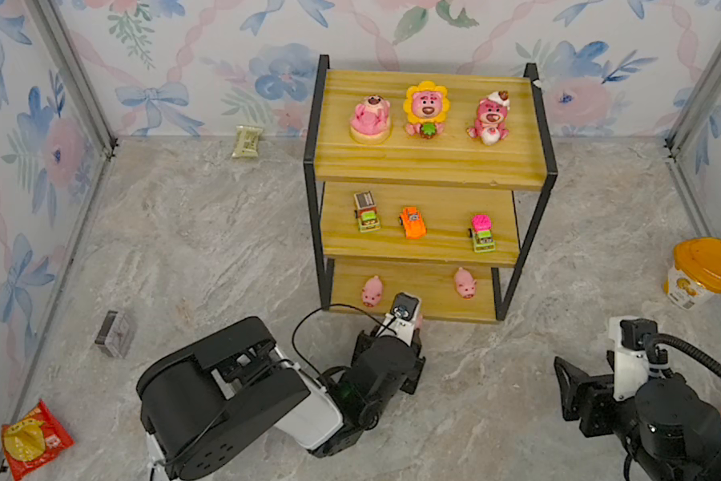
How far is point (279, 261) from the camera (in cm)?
104.6
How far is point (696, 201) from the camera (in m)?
1.19
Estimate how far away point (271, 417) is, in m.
0.51
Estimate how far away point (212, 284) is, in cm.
101.8
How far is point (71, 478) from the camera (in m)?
0.83
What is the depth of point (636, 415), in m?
0.58
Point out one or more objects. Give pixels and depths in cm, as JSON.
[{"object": "pink bear figure lying", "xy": [490, 119], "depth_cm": 71.6}, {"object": "green truck with box", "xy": [364, 204], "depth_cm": 85.5}, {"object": "sunflower pink bear toy", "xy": [426, 104], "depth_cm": 72.1}, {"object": "green truck pink load", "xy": [482, 231], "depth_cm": 83.7}, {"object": "pink bear on round base", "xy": [372, 122], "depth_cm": 72.8}, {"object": "small grey box", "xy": [114, 334], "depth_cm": 90.6}]
